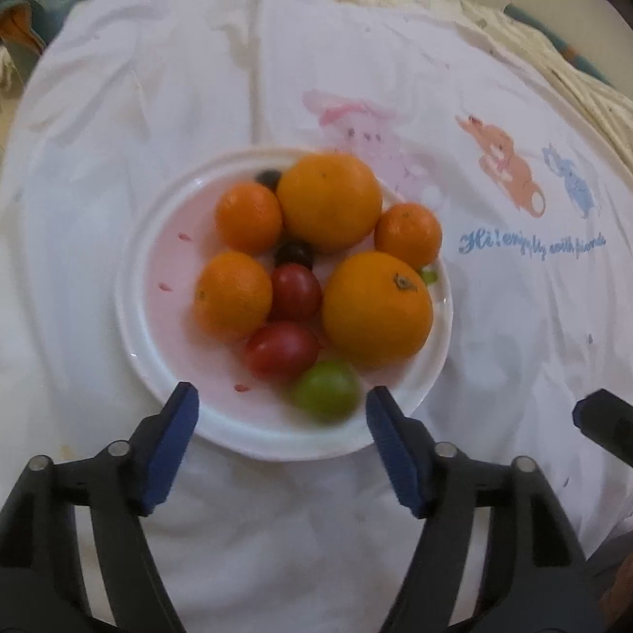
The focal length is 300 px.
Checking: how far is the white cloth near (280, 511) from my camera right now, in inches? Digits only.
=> 5.4
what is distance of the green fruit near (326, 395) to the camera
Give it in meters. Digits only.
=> 0.140
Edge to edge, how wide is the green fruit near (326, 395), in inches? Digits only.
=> 1.3
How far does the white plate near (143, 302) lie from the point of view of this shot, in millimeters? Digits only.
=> 149
